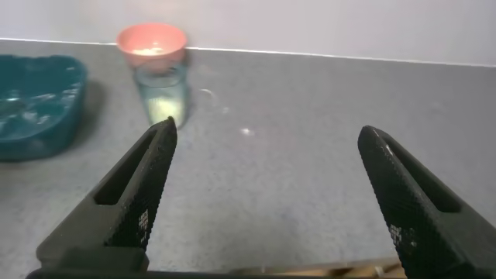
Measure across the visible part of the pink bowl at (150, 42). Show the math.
Physical span ≈ 14.5 cm
Edge pixels: (118, 47), (186, 41)
Apparent span = √((186 - 118)² + (47 - 41)²) = 68 px
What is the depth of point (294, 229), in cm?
37.5
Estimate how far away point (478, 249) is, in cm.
6.5
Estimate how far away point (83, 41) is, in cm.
63.2
